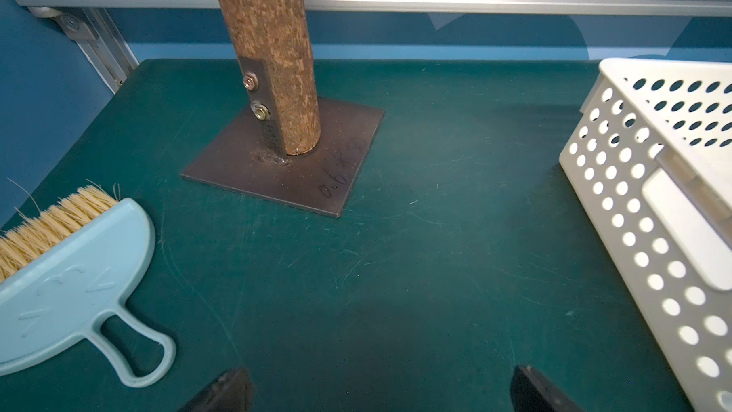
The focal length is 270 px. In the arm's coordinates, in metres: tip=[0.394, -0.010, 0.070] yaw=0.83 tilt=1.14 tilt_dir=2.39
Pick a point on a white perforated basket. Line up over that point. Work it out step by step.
White perforated basket: pixel (668, 155)
Going straight down, the gripper lands at: (379, 397)
Offset right in the picture: about 0.150 m
Offset up in the picture: about 0.094 m
Picture right, in the arm's axes = (cos(yaw), sin(yaw)) = (cos(0.83), sin(0.83)) = (0.675, 0.738)
Picture up, in the arm's axes = (-sin(yaw), cos(yaw)) = (-0.738, 0.675)
Move = offset right * picture right + offset up * picture up = 0.150 * (0.675, 0.738) + 0.094 * (-0.738, 0.675) = (0.032, 0.174) m
Goal = tip + move = (0.394, -0.010) + (0.032, 0.174) = (0.426, 0.164) m
Distance to move = sqrt(0.032^2 + 0.174^2) = 0.177 m
Lined up already (within 0.02 m)? 0.177 >= 0.02, so no
